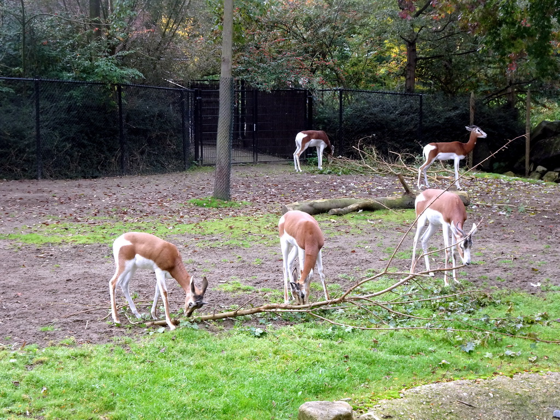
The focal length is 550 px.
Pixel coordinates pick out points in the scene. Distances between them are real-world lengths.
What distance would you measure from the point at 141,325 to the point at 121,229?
466 cm

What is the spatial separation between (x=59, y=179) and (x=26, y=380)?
1247 cm

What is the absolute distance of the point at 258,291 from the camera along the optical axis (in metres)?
6.59

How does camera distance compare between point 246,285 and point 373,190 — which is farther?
point 373,190

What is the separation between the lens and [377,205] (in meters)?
12.0

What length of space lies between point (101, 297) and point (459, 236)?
14.3 feet

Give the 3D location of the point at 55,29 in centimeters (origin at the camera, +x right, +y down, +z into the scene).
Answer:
(-713, -572, 1738)

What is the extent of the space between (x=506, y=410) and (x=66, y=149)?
14538 mm

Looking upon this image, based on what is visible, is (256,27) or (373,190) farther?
(256,27)

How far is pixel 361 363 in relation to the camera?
4754mm

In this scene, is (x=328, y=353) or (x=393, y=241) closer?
(x=328, y=353)

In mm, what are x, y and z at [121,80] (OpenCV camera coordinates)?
(-5097, -4150, 17547)

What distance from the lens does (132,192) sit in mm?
13625

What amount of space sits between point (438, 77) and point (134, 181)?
622 inches

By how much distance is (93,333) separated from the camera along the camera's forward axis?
5.21m

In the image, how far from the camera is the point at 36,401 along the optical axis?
155 inches

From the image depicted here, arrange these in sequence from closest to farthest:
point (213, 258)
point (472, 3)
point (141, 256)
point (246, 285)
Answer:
point (141, 256) < point (246, 285) < point (213, 258) < point (472, 3)

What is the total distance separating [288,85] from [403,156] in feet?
17.3

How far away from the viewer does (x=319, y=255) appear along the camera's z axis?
6.19 metres

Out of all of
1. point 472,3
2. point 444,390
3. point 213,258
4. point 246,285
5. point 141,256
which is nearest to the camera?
point 444,390

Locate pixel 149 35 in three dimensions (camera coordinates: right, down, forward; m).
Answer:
(-4.75, -6.34, 19.91)

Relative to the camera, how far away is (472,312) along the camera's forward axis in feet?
19.6

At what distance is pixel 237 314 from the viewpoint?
5453mm
